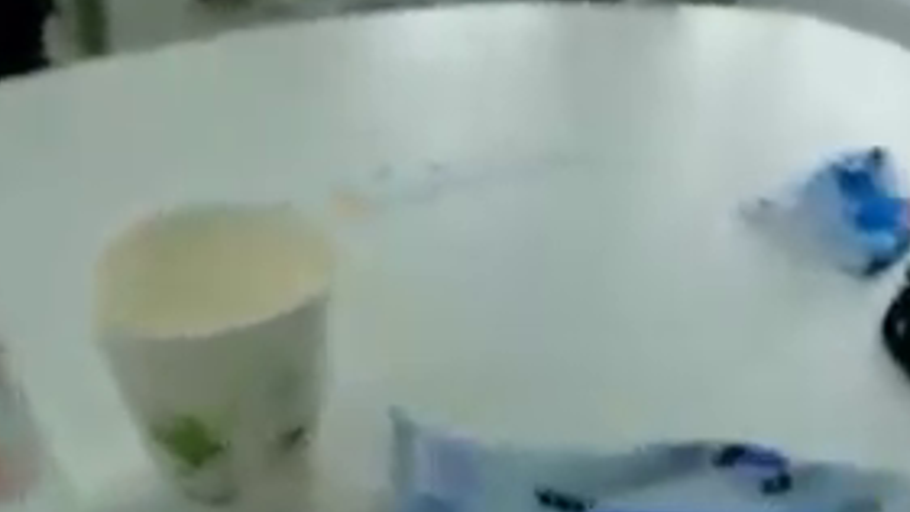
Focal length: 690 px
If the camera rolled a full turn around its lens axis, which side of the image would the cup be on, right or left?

Left

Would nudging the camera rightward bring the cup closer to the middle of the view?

No

